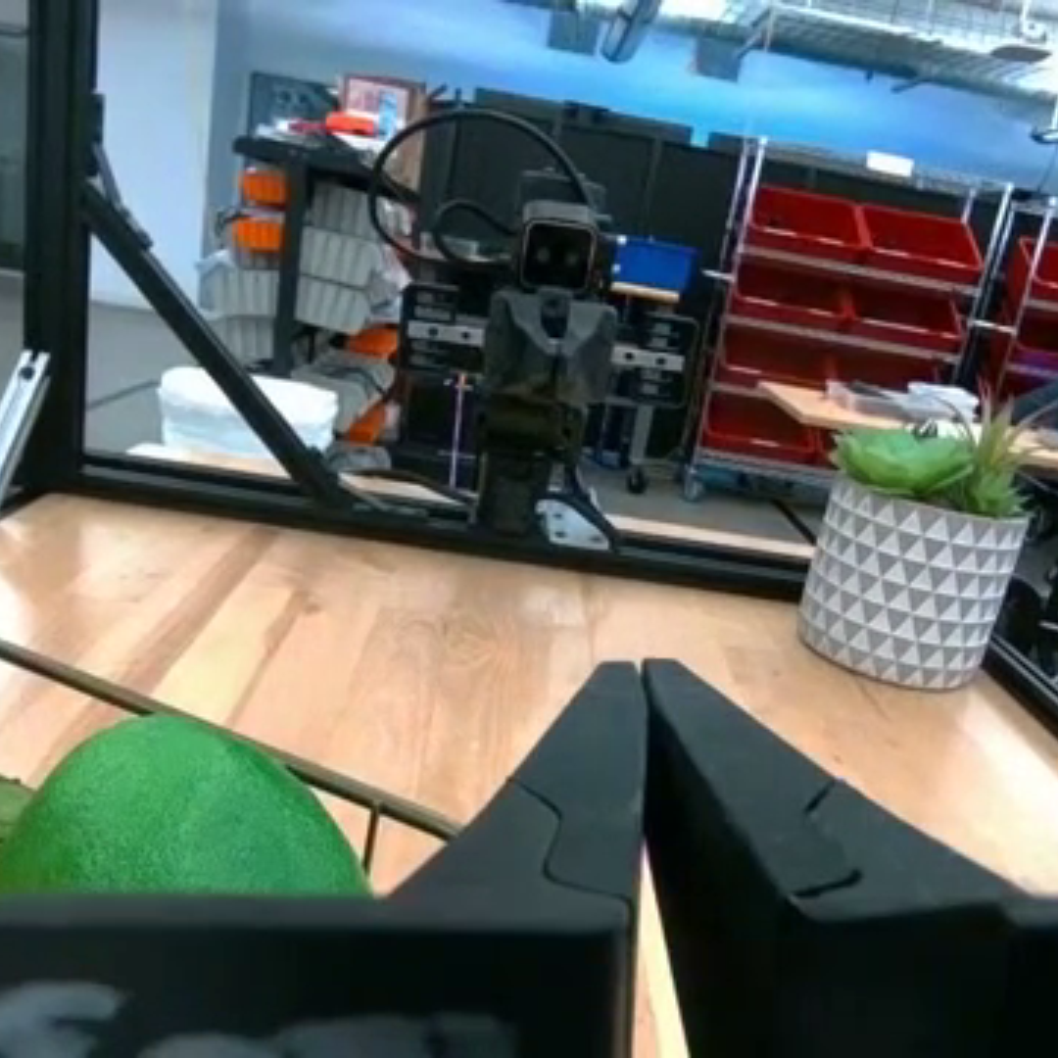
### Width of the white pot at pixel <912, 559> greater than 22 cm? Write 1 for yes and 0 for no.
0

